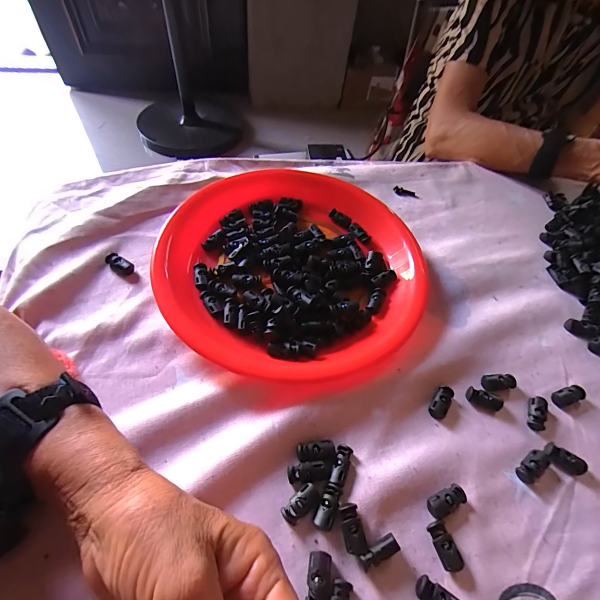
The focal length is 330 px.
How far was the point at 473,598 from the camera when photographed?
0.683 ft

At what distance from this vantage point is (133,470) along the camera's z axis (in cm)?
17.9

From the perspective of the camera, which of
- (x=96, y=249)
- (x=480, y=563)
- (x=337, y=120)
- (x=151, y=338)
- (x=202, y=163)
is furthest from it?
(x=337, y=120)

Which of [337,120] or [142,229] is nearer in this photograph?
[142,229]

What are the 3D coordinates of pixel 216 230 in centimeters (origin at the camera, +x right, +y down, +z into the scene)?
(-8.9, -7.3, 35.3)

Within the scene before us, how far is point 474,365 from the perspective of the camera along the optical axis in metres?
0.301

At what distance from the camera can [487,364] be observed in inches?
11.99

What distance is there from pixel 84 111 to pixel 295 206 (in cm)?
133.6

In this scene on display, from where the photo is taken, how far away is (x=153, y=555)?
14.7 centimetres

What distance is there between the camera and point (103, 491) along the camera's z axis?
0.556 ft

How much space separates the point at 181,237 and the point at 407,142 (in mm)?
593

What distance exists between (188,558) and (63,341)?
0.686ft

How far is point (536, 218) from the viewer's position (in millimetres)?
427

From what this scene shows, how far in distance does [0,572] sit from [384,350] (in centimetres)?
28.4

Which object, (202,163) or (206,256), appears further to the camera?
(202,163)

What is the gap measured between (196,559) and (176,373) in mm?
148

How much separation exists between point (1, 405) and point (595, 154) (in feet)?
2.052

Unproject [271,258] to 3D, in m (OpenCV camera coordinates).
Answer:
(-0.027, -0.040, 0.323)

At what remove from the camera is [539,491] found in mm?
250

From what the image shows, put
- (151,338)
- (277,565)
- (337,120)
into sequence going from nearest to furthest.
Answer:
(277,565), (151,338), (337,120)

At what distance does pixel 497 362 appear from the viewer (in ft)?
1.009

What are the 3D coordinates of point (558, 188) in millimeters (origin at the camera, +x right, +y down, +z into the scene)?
(358, -154, 466)

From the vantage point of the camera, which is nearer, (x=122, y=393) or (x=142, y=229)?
(x=122, y=393)
